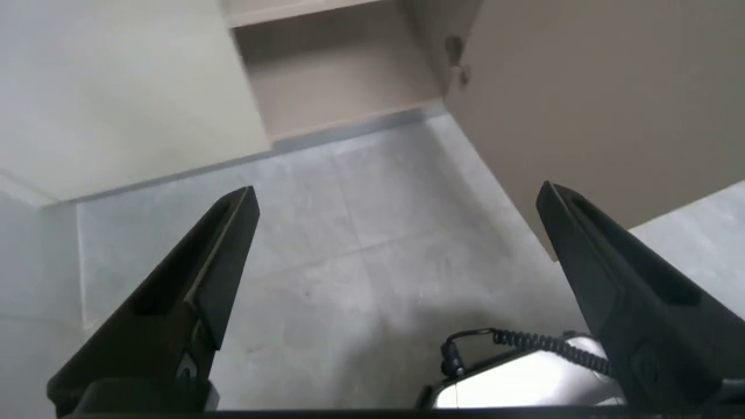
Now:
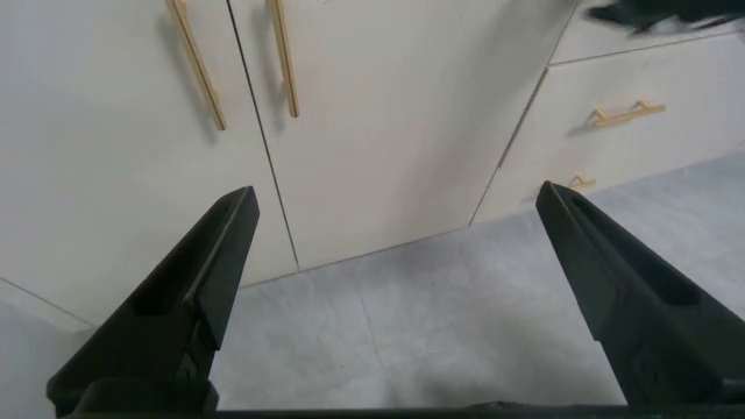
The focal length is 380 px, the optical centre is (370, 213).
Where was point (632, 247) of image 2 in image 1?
on the gripper
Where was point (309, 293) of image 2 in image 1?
[285, 176]
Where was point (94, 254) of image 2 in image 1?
[34, 111]
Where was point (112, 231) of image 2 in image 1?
[46, 81]
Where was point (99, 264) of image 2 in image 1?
[44, 125]
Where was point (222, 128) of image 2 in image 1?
out of view
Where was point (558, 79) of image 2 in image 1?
out of view
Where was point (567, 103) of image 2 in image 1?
out of view
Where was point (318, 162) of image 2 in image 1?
[275, 1]
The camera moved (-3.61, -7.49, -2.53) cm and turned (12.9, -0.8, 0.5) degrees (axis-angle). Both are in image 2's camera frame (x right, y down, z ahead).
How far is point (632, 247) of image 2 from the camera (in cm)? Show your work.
Match in image 1: it moves with the camera, so can't triangulate
Depth ≈ 9.8 cm
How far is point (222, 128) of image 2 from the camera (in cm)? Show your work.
Match in image 1: out of view, so can't triangulate
Depth ≈ 42.4 cm
